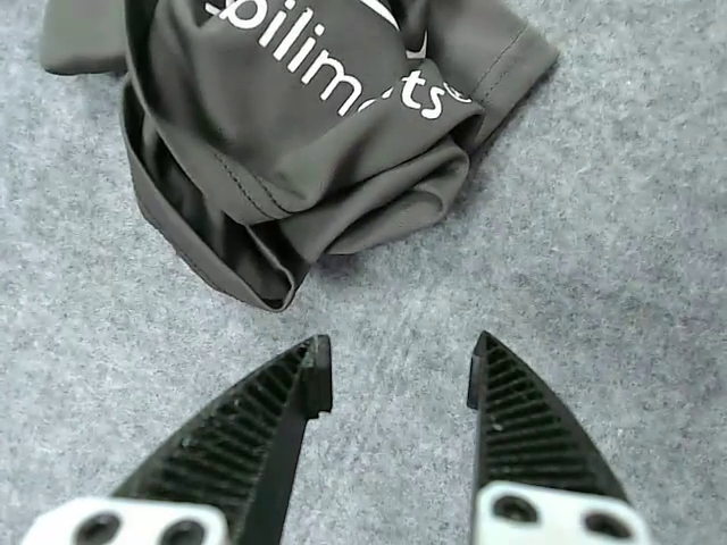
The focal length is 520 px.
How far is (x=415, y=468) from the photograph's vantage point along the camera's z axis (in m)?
0.227

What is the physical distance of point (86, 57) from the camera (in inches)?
8.28

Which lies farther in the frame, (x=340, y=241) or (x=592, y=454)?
(x=340, y=241)

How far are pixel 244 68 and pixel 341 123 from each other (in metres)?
0.036

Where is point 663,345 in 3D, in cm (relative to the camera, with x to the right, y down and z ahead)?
(12.9, 3.2, 21.4)

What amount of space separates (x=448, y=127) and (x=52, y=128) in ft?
0.605

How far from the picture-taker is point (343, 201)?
185 mm

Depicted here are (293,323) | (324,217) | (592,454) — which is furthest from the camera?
(293,323)

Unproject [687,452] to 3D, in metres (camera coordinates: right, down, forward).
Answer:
(0.140, 0.077, 0.214)

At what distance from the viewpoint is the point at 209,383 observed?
237 millimetres

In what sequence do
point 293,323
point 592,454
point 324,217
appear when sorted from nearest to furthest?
point 592,454 → point 324,217 → point 293,323

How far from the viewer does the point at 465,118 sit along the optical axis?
7.13 inches

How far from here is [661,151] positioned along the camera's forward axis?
21.2 centimetres

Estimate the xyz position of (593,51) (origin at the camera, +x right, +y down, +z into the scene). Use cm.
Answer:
(10.0, -8.9, 21.4)

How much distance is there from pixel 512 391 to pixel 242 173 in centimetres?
10.6

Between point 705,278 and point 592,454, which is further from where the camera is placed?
point 705,278

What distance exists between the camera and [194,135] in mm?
166

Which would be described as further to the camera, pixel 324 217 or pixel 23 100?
pixel 23 100

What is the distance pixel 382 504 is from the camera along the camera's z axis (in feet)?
0.752

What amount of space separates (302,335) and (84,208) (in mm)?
118

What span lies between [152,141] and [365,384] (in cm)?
13.1

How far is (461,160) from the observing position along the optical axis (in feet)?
0.617

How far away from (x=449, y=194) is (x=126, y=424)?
180mm
